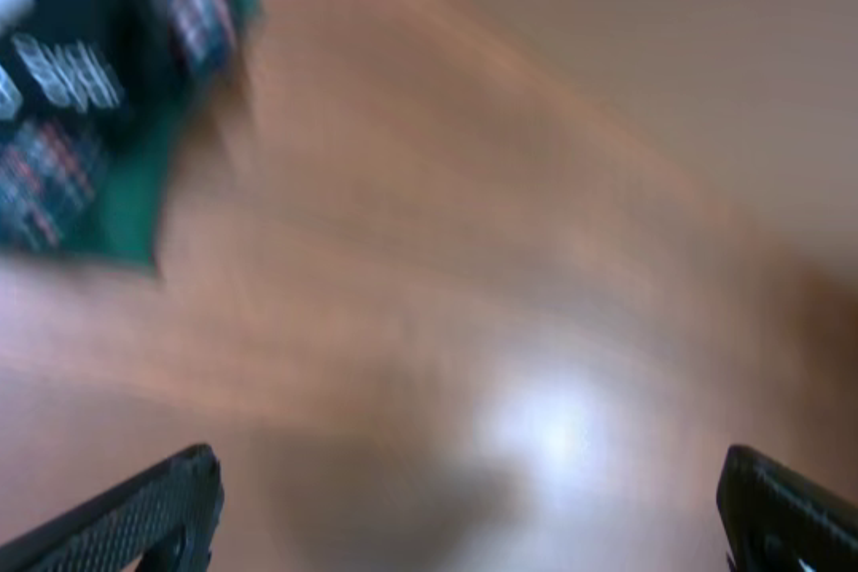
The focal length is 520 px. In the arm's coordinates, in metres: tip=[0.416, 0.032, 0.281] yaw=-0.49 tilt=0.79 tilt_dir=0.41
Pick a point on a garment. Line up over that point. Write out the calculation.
Garment: at (96, 64)
Going straight down, the gripper lands at: (238, 385)
Offset right in the image ≈ -0.084 m
Offset up in the image ≈ 0.153 m
Image right, in the arm's axes = (cos(yaw), sin(yaw)) = (cos(-0.49), sin(-0.49)) = (0.882, -0.471)
Image up, in the arm's axes = (-sin(yaw), cos(yaw)) = (0.471, 0.882)
Move = offset right * image right + offset up * image up = -0.084 * (0.882, -0.471) + 0.153 * (0.471, 0.882) = (-0.002, 0.175) m
Target = tip + move = (0.416, 0.032) + (-0.002, 0.175) = (0.414, 0.207) m
Length of the move = sqrt((-0.002)^2 + 0.175^2) = 0.175 m
Lined up to begin with (within 0.02 m)? 0.175 >= 0.02, so no
